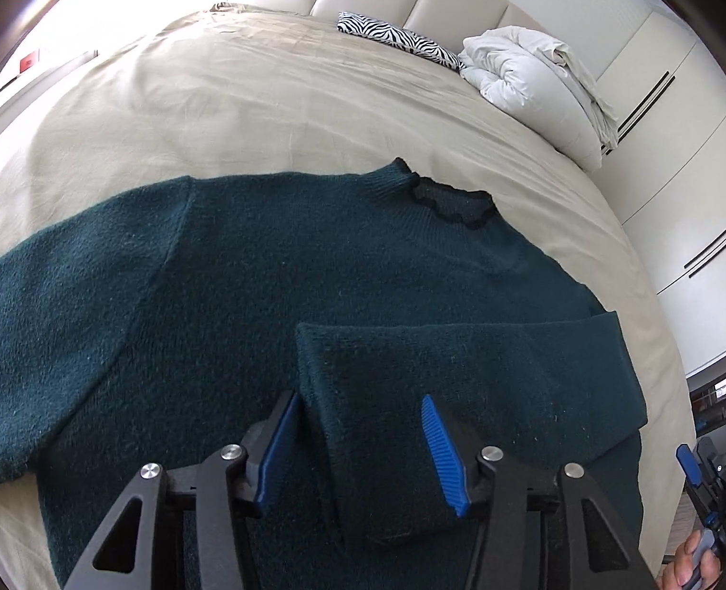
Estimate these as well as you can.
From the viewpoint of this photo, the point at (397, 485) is 0.105 m away.
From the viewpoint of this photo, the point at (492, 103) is 0.803 m away.
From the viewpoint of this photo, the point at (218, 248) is 0.131 m away.
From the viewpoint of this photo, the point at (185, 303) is 0.111 m away.
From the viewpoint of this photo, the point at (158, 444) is 0.079 m away.
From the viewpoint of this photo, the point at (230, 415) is 0.098 m away.
